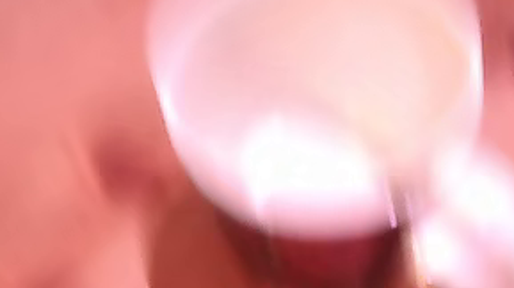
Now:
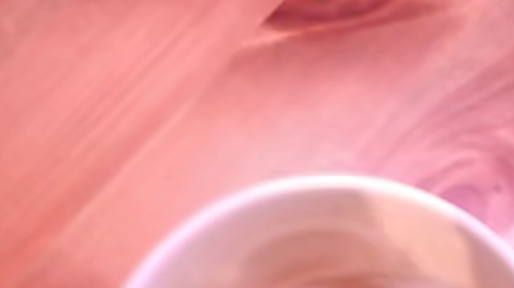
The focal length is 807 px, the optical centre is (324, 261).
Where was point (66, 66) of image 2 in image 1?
out of view
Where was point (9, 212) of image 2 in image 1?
[109, 87]
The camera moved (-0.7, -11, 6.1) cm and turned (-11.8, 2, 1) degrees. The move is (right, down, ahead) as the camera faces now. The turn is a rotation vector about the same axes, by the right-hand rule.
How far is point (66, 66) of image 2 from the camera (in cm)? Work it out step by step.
Match in image 1: out of view, so can't triangulate
Estimated depth ≈ 22.8 cm
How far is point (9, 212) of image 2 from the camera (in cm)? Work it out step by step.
Match in image 1: (109, 87)
Lens distortion: small
Without the rotation = (109, 87) rotated by (11.8, -2, -1) degrees = (57, -96)
Parallax in y = -96 - 212 = -308 px
Pixels from centre = -96 - 261 = -357 px
Depth = (focal length * move down - pixels from centre * move ahead) / parallax = (807 * (-11) - (-357) * 6.1) / (-308) = (-8877 - (-2177.7)) / (-308) = -6699.3 / (-308) = 21.8 cm
